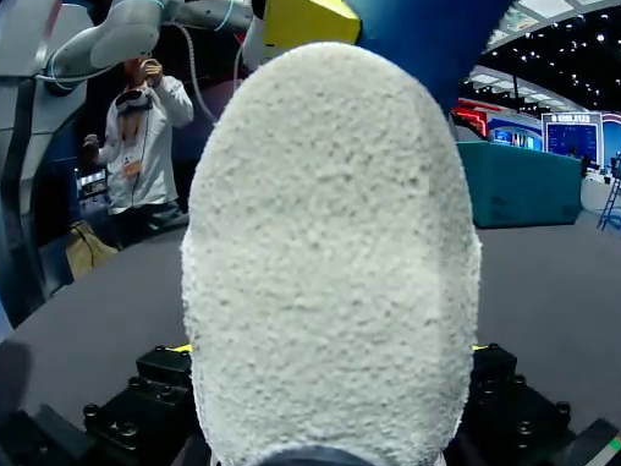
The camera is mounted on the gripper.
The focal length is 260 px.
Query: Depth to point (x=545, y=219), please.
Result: 34.0 cm
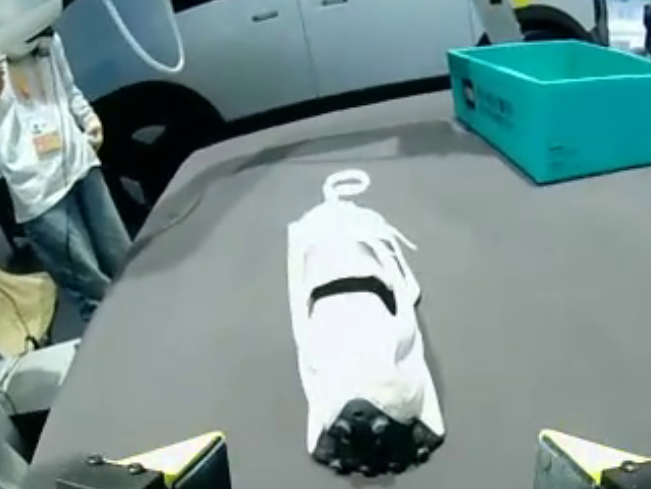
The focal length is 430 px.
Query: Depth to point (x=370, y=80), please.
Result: 260.8 cm
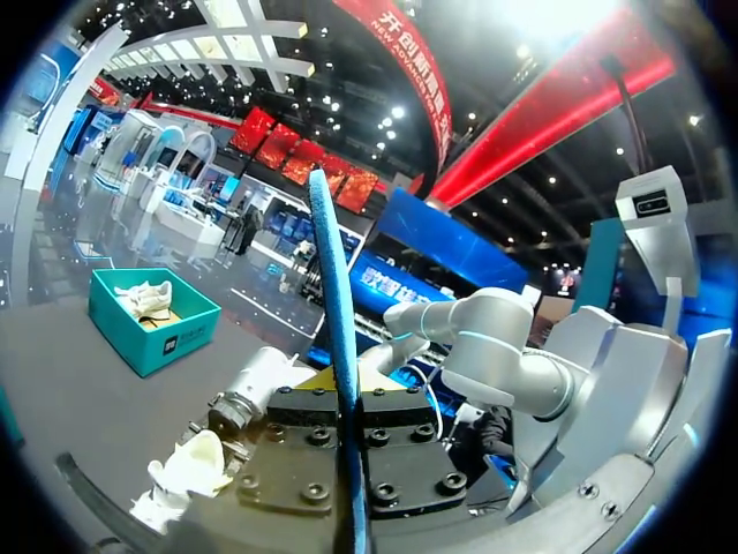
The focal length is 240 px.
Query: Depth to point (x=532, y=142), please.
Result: 290.8 cm
